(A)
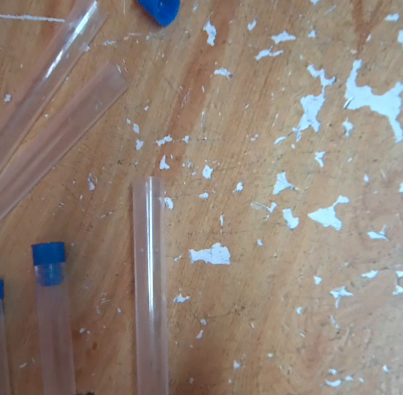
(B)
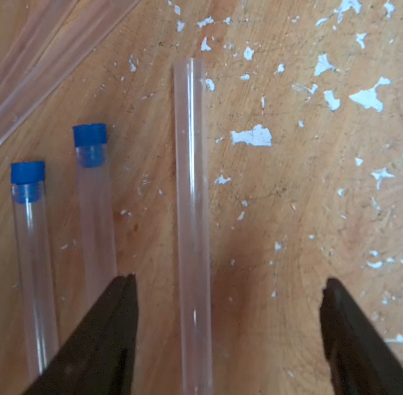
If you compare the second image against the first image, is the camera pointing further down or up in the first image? Up
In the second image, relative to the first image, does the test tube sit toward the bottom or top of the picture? Top
